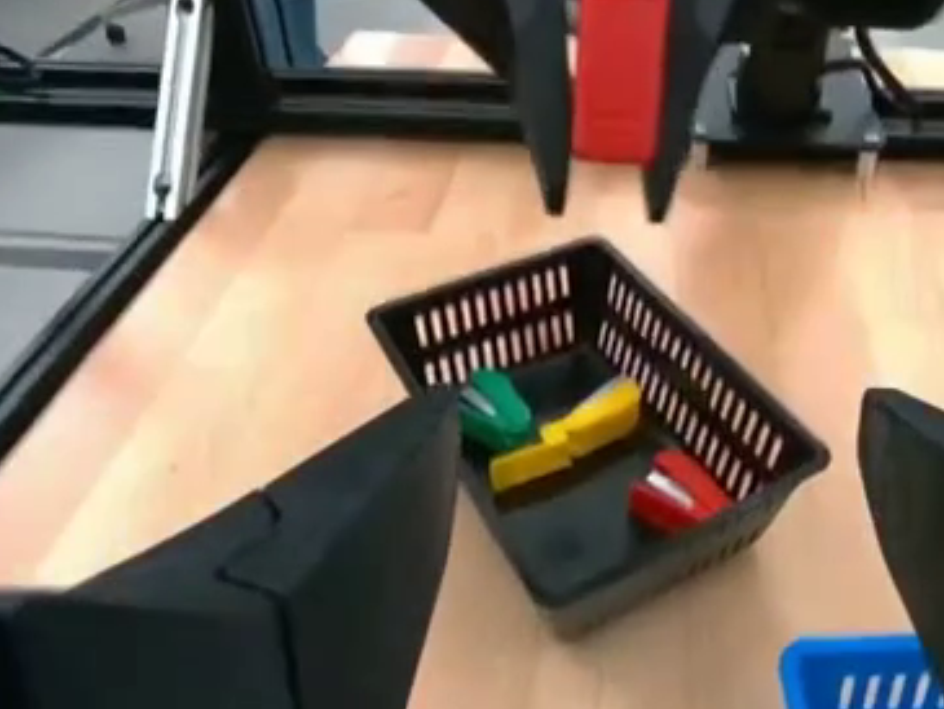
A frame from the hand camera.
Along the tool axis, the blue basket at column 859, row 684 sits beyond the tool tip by 7.7 cm.
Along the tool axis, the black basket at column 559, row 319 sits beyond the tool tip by 25.7 cm.
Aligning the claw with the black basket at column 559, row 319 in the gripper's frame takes 2.4 cm left and 9.4 cm down.
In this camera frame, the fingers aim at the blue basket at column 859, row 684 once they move down.
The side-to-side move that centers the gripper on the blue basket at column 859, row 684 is 6.2 cm right.
